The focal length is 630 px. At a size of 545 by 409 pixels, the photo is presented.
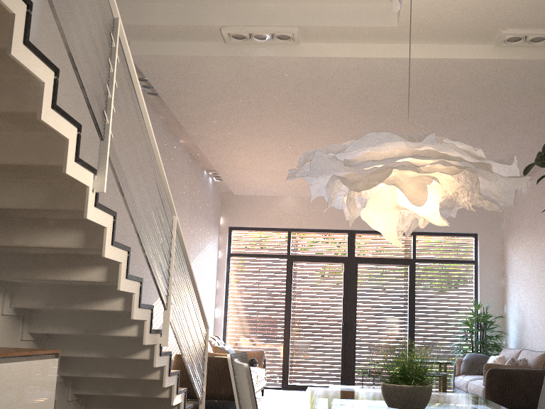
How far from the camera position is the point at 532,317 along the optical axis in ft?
30.2

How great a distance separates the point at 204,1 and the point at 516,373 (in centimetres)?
553

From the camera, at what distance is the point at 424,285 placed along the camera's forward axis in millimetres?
11193

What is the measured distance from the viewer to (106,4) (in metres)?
3.47

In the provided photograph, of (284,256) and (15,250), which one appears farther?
(284,256)

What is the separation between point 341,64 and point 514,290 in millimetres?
6262

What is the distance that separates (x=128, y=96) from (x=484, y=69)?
3321 millimetres

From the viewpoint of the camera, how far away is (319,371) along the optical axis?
11.1 m

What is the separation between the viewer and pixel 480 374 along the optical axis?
29.7ft

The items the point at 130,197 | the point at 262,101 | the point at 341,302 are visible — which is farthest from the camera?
the point at 341,302

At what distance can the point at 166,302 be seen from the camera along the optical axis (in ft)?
15.4

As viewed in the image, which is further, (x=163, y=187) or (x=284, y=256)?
(x=284, y=256)

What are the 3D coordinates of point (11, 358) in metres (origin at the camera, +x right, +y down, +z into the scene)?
(-1.32, 0.78, 3.21)

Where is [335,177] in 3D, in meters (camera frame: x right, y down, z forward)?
(0.29, -0.12, 2.86)

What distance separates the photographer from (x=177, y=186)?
8.62 metres

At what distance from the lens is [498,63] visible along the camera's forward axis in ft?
18.0

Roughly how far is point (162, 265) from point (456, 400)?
229 cm

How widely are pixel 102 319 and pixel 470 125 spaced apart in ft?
15.2

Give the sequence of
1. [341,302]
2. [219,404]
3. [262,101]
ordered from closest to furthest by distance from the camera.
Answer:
[262,101], [219,404], [341,302]

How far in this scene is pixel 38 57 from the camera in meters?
2.82

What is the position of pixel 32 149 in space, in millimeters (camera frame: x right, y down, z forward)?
(-1189, -271, 3210)

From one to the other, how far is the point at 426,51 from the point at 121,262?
322cm

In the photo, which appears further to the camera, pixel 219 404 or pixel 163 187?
pixel 219 404
